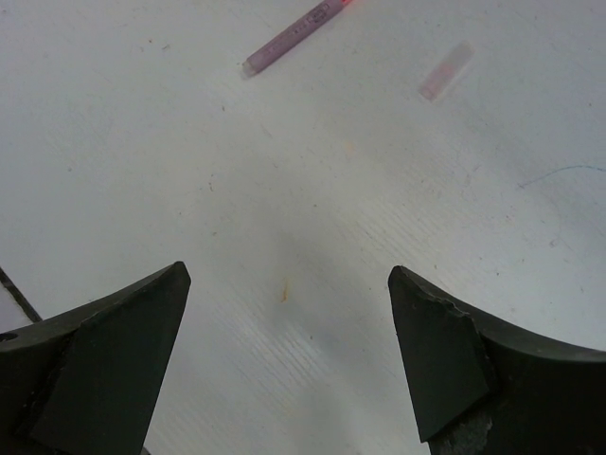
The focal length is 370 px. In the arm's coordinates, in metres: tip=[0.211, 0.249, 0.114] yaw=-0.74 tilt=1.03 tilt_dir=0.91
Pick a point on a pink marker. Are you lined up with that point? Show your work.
Pink marker: at (256, 61)
Where the gripper would land, going straight down: (312, 278)
Offset right in the image ≈ -0.040 m
Offset up in the image ≈ 0.149 m
Image right, in the arm's axes = (cos(yaw), sin(yaw)) = (cos(-0.74), sin(-0.74)) = (0.738, -0.674)
Image up, in the arm's axes = (-sin(yaw), cos(yaw)) = (0.674, 0.738)
Move = offset right × image right + offset up × image up = -0.040 × (0.738, -0.674) + 0.149 × (0.674, 0.738) = (0.071, 0.137) m
Goal = tip + move = (0.211, 0.249) + (0.071, 0.137) = (0.282, 0.386) m
Length of the move = √(0.071² + 0.137²) = 0.154 m
Lined up (within 0.02 m)? 0.154 ≥ 0.02, so no
